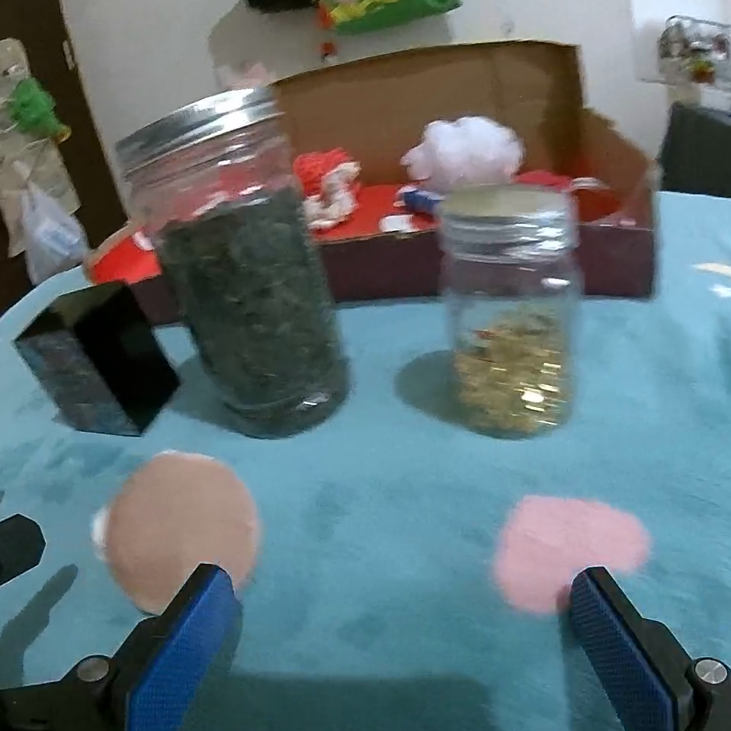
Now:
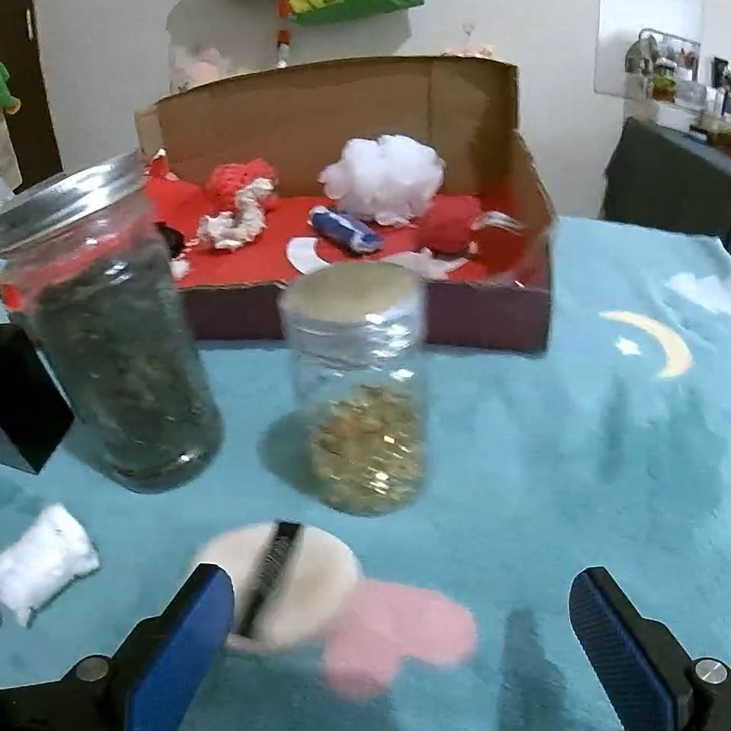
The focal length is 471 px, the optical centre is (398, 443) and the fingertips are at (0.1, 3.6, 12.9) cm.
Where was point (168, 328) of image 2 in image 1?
[305, 255]
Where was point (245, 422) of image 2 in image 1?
[373, 366]
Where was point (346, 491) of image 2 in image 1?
[495, 414]
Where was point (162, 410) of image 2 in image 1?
[298, 341]
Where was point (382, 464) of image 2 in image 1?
[531, 383]
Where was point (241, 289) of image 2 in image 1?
[359, 241]
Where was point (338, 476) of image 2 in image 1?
[487, 398]
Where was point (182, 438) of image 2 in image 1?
[316, 375]
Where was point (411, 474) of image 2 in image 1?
[560, 392]
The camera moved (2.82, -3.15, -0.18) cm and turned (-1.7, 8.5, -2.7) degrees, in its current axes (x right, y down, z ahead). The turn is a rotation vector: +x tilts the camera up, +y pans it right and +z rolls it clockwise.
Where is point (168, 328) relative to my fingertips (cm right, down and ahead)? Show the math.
Match in image 1: (305, 255)
Lens distortion: large, but it mostly cancels out here
Without the rotation = (305, 255) rotated by (1.7, -8.5, 2.7) degrees = (238, 224)
Shift in y = 224 − 328 = -104 px
Pixels from centre = 224 − 443 = -219 px
Depth = (focal length × move down − pixels from centre × move ahead) ÷ shift = (471 × (-3.15) − (-219) × (-0.18)) ÷ (-104) = (-1483.65 − 39.42) ÷ (-104) = -1523.07 ÷ (-104) = 14.6 cm
Right of the camera ≈ -8.0 cm
Down from the camera ≈ -4.0 cm
From the fingertips = (right, down, depth) − fingertips = (-8.0, -4.0, 14.6) − (0.1, 3.6, 12.9) = (-8.1, -7.6, 1.7) cm
If I closed now, would that point be between the fingertips? no
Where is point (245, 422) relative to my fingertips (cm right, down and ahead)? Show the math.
Match in image 1: (373, 366)
Lens distortion: small
Without the rotation = (373, 366) rotated by (1.7, -8.5, 2.7) degrees = (306, 347)
Shift in y = 347 − 422 = -75 px
Pixels from centre = 347 − 443 = -96 px
Depth = (focal length × move down − pixels from centre × move ahead) ÷ shift = (471 × (-3.15) − (-96) × (-0.18)) ÷ (-75) = (-1483.65 − 17.28) ÷ (-75) = -1500.93 ÷ (-75) = 20.0 cm
Right of the camera ≈ -6.8 cm
Down from the camera ≈ -0.9 cm
From the fingertips = (right, down, depth) − fingertips = (-6.8, -0.9, 20.0) − (0.1, 3.6, 12.9) = (-6.9, -4.5, 7.1) cm
If I closed now, would that point be between the fingertips? no
